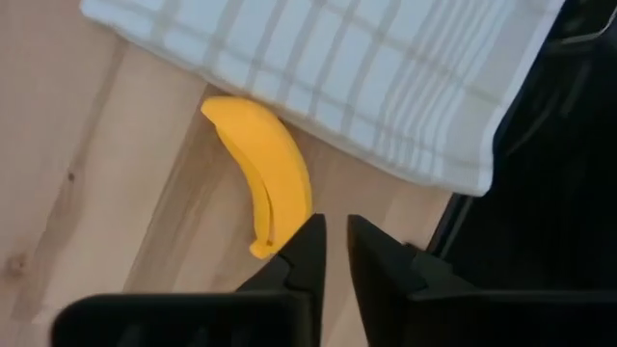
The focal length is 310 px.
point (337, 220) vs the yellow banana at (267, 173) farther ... point (337, 220)
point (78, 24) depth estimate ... 15cm
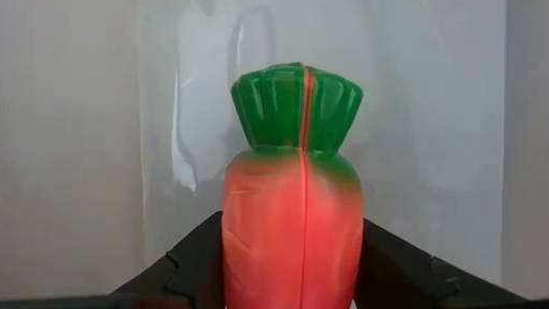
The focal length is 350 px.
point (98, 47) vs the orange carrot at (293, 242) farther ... point (98, 47)
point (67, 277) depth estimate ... 12cm
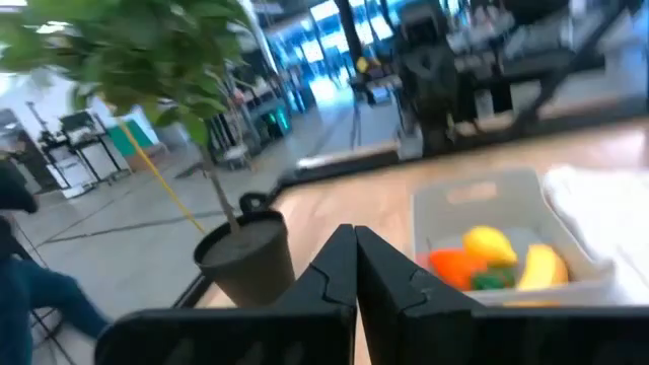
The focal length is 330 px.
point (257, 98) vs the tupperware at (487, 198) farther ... point (257, 98)
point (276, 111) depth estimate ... 486cm
